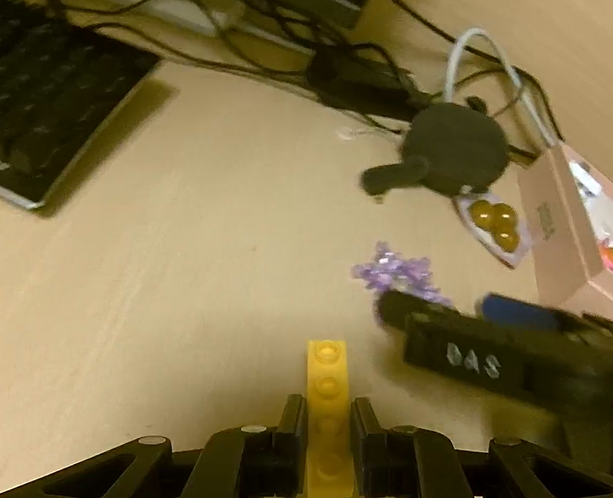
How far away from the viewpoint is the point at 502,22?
392 millimetres

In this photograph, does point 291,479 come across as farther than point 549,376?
No

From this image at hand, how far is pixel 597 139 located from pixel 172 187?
0.454 metres

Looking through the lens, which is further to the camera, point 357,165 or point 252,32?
point 252,32

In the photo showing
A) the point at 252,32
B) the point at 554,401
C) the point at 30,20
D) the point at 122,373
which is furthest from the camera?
the point at 252,32

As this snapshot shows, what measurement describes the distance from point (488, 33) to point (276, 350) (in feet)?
1.225

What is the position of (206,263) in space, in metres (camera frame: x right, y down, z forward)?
(-0.052, 0.007, 0.239)

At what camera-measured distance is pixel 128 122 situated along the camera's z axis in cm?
28.4

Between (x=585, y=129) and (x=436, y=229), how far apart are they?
263 mm

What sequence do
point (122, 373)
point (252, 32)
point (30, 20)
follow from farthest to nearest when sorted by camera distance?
point (252, 32), point (30, 20), point (122, 373)

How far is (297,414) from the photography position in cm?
11.9

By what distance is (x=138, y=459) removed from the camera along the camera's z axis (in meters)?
0.080

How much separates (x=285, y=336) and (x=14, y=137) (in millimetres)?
175

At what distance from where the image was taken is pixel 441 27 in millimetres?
412

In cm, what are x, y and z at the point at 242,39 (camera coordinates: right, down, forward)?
(-6.2, -20.1, 41.3)

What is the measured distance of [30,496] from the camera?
0.061 meters

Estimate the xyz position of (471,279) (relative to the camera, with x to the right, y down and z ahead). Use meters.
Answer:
(0.119, 0.021, 0.322)

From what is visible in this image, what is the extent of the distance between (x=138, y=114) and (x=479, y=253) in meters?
0.271

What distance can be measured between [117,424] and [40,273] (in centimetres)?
8.2

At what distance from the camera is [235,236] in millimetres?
259

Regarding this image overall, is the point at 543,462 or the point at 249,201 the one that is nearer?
the point at 543,462

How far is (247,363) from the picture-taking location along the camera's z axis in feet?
0.700

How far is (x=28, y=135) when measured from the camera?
0.202 m
